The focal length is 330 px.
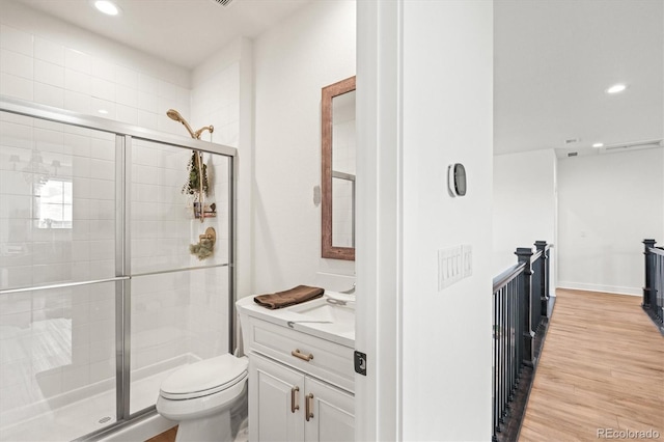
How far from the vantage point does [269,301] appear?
1.62 metres

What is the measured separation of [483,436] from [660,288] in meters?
4.13

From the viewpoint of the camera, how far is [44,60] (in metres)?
2.21

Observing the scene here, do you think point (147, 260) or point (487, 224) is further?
point (147, 260)

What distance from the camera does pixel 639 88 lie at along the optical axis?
9.95 feet

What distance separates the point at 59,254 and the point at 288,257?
4.87 ft

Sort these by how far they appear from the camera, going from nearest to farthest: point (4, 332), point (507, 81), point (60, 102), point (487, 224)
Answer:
point (487, 224)
point (4, 332)
point (60, 102)
point (507, 81)

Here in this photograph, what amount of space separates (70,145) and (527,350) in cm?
380

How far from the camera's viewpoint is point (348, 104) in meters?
1.88

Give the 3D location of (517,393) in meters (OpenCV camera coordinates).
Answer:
(1.32, 1.23, 2.33)

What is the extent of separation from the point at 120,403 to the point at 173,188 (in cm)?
147

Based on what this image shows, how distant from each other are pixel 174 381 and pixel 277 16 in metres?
2.34

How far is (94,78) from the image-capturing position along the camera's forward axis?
2.45 m

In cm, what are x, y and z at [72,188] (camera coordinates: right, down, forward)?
(-172, -22, 216)

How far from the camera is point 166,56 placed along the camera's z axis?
274cm

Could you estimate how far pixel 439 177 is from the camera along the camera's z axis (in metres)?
0.90

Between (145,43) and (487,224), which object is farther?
(145,43)

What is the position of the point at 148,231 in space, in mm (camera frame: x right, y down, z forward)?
(-1334, 79, 2371)

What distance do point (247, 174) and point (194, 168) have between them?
44cm

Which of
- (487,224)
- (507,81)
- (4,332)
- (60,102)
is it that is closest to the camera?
(487,224)

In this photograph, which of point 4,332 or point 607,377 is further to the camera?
point 607,377

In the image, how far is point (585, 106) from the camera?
11.5 ft

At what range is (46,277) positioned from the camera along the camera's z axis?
2059 mm
